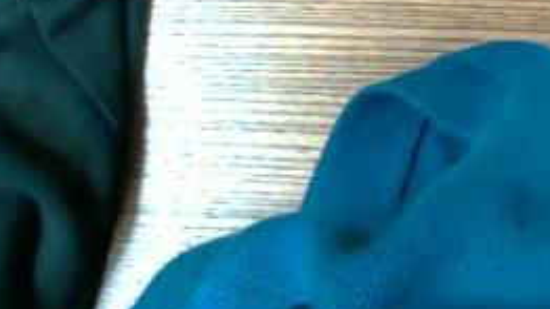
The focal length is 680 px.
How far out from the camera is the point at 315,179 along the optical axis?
0.201m

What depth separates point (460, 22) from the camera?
0.652 feet

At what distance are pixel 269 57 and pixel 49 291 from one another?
3.59 inches

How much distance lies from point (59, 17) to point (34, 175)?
0.045m

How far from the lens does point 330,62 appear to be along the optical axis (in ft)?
0.674

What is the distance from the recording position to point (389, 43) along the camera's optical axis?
0.664 ft

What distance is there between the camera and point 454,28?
7.83 inches

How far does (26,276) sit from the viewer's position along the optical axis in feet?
0.645

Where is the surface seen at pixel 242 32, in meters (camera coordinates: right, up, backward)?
(-0.010, 0.038, -0.210)

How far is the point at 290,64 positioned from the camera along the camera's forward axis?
0.681 feet

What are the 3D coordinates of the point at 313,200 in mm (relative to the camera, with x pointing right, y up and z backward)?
(12, -13, -200)

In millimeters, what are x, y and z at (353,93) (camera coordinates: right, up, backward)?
(24, 18, -204)

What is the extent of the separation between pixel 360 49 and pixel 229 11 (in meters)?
0.042

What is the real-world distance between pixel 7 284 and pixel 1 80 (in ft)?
0.184

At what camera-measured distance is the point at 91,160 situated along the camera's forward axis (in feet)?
0.660

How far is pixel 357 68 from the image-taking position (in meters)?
0.204

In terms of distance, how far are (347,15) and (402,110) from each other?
0.034 m
